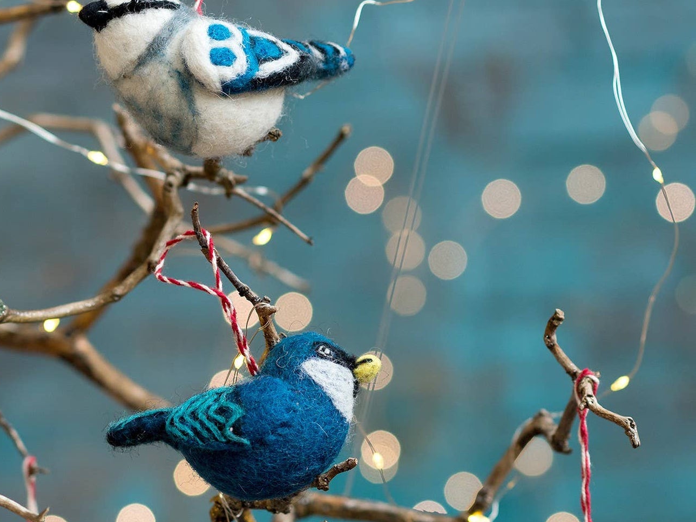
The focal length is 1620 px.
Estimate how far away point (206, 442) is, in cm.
55.7
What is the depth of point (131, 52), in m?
0.577
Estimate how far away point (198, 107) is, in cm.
57.8
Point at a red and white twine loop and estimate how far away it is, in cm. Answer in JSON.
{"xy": [585, 467], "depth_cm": 60.2}
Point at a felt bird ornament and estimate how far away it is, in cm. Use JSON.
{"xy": [199, 69], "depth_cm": 56.8}
